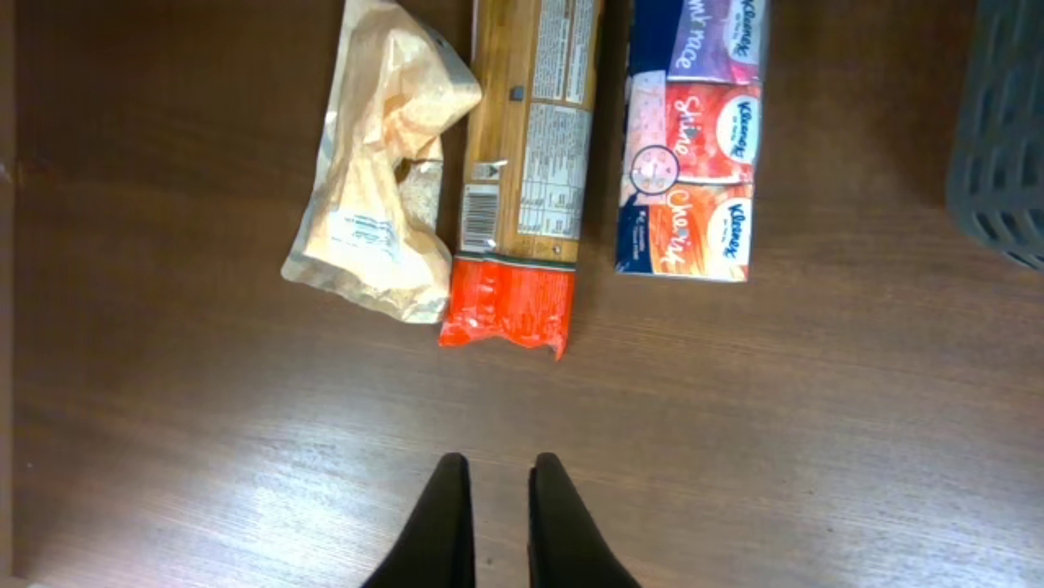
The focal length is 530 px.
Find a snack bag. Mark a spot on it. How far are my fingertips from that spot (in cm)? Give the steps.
Where the fingertips would meet: at (518, 482), depth ≈ 9.5 cm
Snack bag: at (534, 33), depth ≈ 32.7 cm
Ahead = object depth - fingertip depth = 32.7 - 9.5 = 23.2 cm
Right of the fingertips ≈ 0.8 cm
Down from the fingertips ≈ -19.6 cm
Distance = sqrt(ahead^2 + right^2 + down^2) = sqrt(23.2^2 + 0.8^2 + (-19.6)^2) = 30.4 cm
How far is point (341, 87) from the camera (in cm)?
37.1
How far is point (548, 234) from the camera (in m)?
0.34
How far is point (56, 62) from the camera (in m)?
0.45
